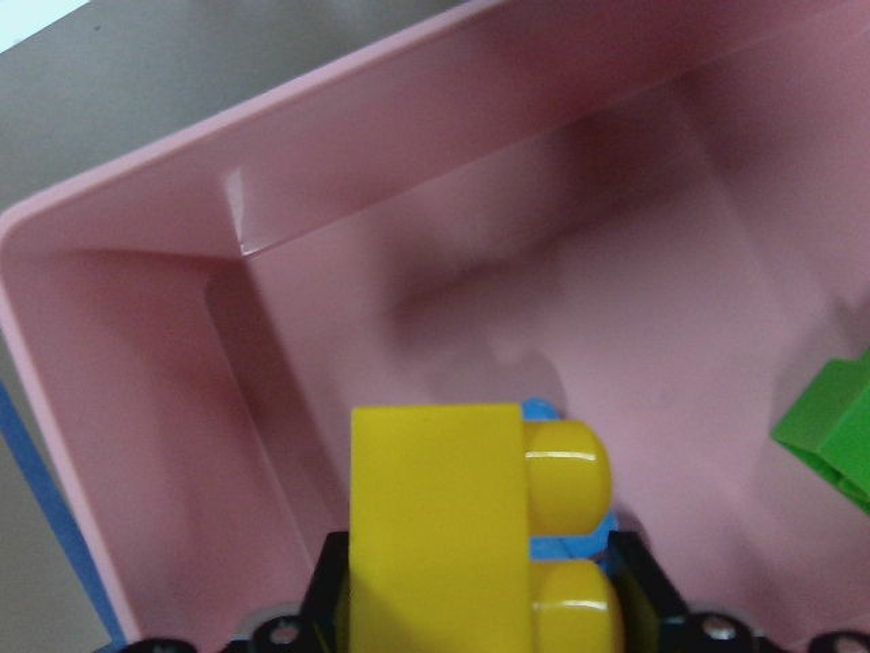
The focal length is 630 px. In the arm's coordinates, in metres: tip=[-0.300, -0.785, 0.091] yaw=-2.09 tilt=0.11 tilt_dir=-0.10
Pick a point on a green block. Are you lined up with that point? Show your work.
Green block: at (825, 427)
Where the gripper would land: (487, 554)
Offset right in the image: about 0.117 m
Offset up in the image: about 0.023 m
Image right, in the arm's axes = (cos(yaw), sin(yaw)) = (cos(-2.09), sin(-2.09)) = (-0.496, -0.868)
Image up, in the arm's axes = (-sin(yaw), cos(yaw)) = (0.868, -0.496)
Move = offset right * image right + offset up * image up = 0.117 * (-0.496, -0.868) + 0.023 * (0.868, -0.496) = (-0.038, -0.113) m
New position = tip + move = (-0.300, -0.785) + (-0.038, -0.113) = (-0.338, -0.898) m
Distance to move = sqrt((-0.038)^2 + (-0.113)^2) = 0.119 m
Lined up (within 0.02 m)? 0.119 >= 0.02, so no
